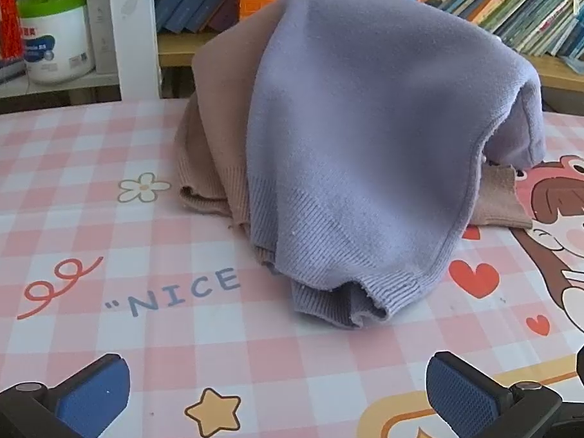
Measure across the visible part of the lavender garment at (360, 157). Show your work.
Physical span ≈ 15.3 cm
Endpoints: (248, 118), (476, 198)
Apparent span = √((476 - 248)² + (198 - 118)²) = 242 px
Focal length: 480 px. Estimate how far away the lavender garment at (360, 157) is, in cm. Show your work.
Distance from the camera = focal length · physical span / apparent span = 480 · 15.3 / 242 = 30.3 cm
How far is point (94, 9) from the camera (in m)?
0.450
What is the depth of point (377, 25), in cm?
29.8
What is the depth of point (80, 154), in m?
0.373
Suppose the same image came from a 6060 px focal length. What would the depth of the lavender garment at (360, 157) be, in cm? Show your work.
Distance from the camera = focal length · physical span / apparent span = 6060 · 15.3 / 242 = 383.1 cm
